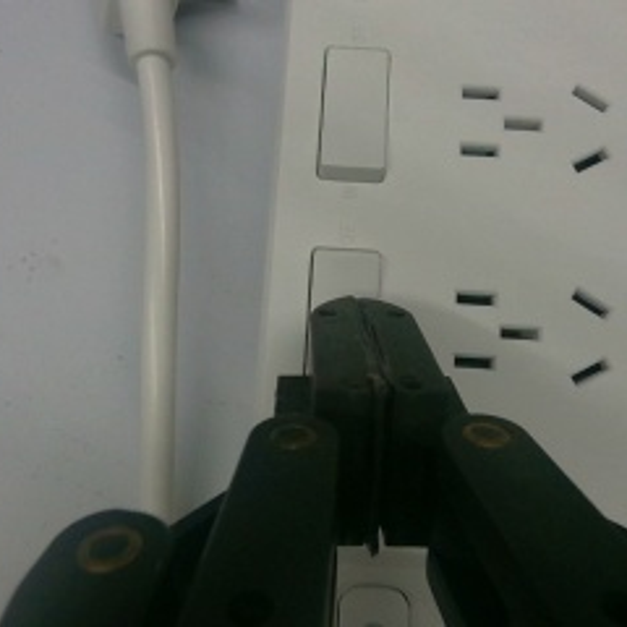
Which way, left or right, would the switch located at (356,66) travel in the picture if someone kicked it straight at the power strip?
(A) left
(B) right
=> B
If the camera image were flipped horizontally, on which side of the switch would the power strip appear, left or right?
(A) left
(B) right
=> A
Suppose the gripper picks items starting from the bottom of the frame and working up. Which of the switch or the power strip does it pick first?
(A) the power strip
(B) the switch
=> A
